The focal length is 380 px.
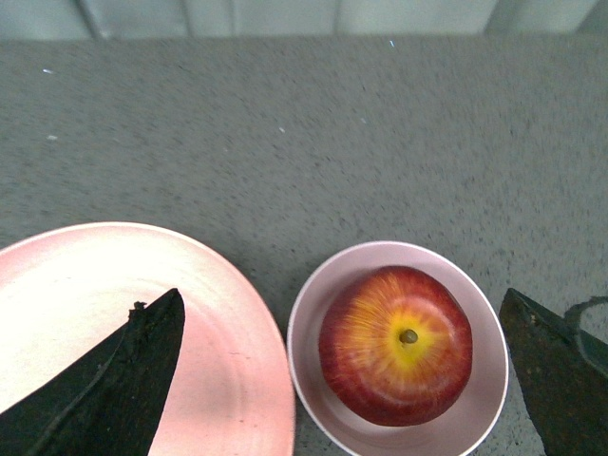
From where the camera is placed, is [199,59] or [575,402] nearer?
[575,402]

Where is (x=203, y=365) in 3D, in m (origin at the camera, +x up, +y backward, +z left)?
(-0.080, -0.229, 0.060)

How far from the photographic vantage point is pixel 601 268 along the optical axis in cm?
29.3

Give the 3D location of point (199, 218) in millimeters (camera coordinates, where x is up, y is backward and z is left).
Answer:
(11, -281, 77)

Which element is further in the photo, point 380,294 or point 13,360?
point 13,360

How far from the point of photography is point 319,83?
0.363m

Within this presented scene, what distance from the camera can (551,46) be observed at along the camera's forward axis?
429 mm

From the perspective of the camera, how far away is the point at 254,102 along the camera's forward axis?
0.344 m

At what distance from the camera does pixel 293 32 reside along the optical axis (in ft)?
1.258

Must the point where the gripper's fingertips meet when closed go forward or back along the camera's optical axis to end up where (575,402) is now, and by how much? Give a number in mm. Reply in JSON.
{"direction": "back", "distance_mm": 25}

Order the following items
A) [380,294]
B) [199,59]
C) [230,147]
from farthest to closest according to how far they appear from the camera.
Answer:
[199,59] → [230,147] → [380,294]

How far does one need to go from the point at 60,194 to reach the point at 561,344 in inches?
12.44

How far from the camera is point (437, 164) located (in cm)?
33.1

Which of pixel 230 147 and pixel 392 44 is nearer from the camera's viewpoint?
pixel 230 147

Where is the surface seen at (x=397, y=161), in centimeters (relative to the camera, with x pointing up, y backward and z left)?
(6.2, -32.8, -8.2)

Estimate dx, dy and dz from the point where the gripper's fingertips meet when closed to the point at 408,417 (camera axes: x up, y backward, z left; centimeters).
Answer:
(-6.7, -7.4, -3.9)

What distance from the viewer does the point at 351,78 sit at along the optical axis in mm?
371

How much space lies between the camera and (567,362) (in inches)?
3.07

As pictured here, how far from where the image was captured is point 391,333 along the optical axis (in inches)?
7.14

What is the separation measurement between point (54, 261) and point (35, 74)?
0.672 ft

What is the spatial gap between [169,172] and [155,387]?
242mm

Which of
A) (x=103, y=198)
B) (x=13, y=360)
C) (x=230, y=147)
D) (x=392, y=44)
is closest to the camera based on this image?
(x=13, y=360)

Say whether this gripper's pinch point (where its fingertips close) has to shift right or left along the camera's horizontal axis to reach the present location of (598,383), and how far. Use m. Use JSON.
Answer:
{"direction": "right", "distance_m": 0.045}

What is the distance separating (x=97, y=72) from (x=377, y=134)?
26.2cm

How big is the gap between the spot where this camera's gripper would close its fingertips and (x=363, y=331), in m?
0.090

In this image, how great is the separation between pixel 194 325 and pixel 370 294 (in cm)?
11.5

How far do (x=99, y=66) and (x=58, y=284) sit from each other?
21.8cm
